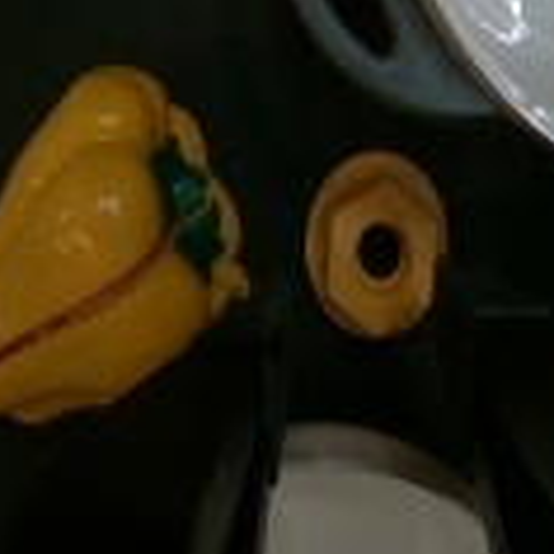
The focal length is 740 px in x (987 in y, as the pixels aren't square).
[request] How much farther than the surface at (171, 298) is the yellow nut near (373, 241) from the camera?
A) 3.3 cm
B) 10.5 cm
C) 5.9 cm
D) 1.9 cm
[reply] A)
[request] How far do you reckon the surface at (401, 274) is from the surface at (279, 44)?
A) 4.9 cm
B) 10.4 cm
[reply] A)
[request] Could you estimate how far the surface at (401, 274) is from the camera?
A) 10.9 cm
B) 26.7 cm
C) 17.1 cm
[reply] C)
